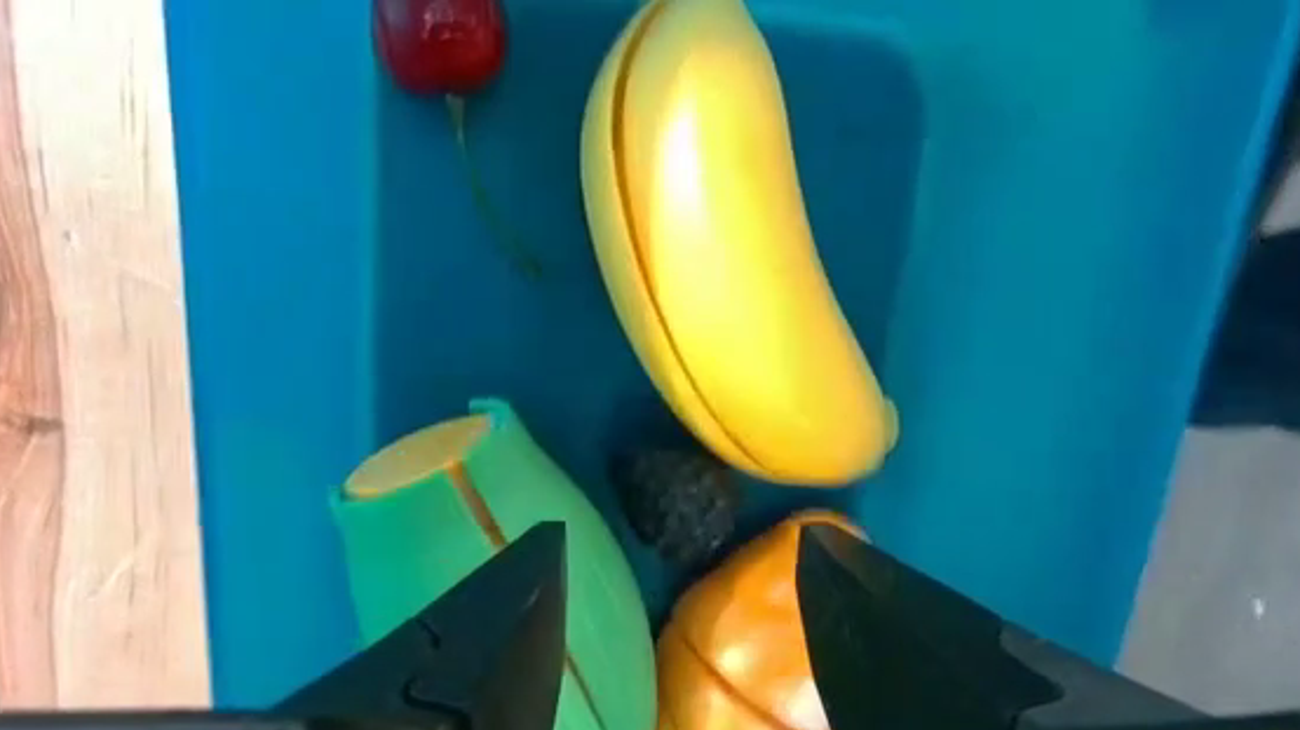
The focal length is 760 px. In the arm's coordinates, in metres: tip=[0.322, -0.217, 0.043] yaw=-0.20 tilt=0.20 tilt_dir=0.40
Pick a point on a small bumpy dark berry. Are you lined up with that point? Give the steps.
Small bumpy dark berry: pixel (676, 484)
Spot straight below the gripper: (638, 466)
Error right in the picture ≈ 0.008 m
Error up in the picture ≈ -0.003 m
Picture right, in the arm's axes = (cos(yaw), sin(yaw)) = (cos(-0.20), sin(-0.20)) = (0.980, -0.199)
Picture up, in the arm's axes = (-sin(yaw), cos(yaw)) = (0.199, 0.980)
Move = error right * picture right + error up * picture up = 0.008 * (0.980, -0.199) + (-0.003) * (0.199, 0.980) = (0.007, -0.005) m
Target = tip + move = (0.322, -0.217) + (0.007, -0.005) = (0.329, -0.222) m
Length of the move = sqrt(0.007^2 + (-0.005)^2) = 0.009 m
Lined up (within 0.02 m)? 0.009 < 0.02, so yes
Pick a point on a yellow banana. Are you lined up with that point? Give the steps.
Yellow banana: pixel (723, 301)
Spot straight below the gripper: (638, 466)
Error right in the picture ≈ 0.009 m
Error up in the picture ≈ 0.036 m
Picture right, in the arm's axes = (cos(yaw), sin(yaw)) = (cos(-0.20), sin(-0.20)) = (0.980, -0.199)
Picture up, in the arm's axes = (-sin(yaw), cos(yaw)) = (0.199, 0.980)
Move = error right * picture right + error up * picture up = 0.009 * (0.980, -0.199) + 0.036 * (0.199, 0.980) = (0.016, 0.033) m
Target = tip + move = (0.322, -0.217) + (0.016, 0.033) = (0.338, -0.184) m
Length of the move = sqrt(0.016^2 + 0.033^2) = 0.037 m
Lined up (within 0.02 m)? 0.037 >= 0.02, so no
